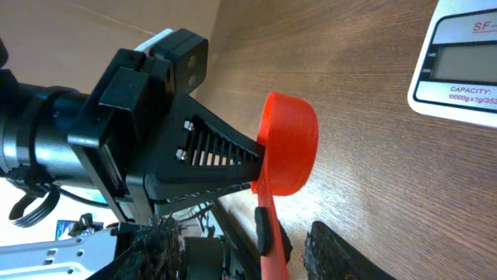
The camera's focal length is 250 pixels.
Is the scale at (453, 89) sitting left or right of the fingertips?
Right, no doubt.
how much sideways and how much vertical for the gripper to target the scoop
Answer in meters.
Roughly 0.022 meters to the right and 0.016 meters up.
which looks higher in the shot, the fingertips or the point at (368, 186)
In the shot, the point at (368, 186) appears higher than the fingertips.
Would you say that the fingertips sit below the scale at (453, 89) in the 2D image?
Yes.
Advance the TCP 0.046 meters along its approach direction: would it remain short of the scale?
yes
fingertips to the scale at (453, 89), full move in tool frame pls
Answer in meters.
Measured from the fingertips in the tool frame, the scale at (453, 89) lies 0.130 meters to the right, 0.034 meters up and 0.085 meters forward.
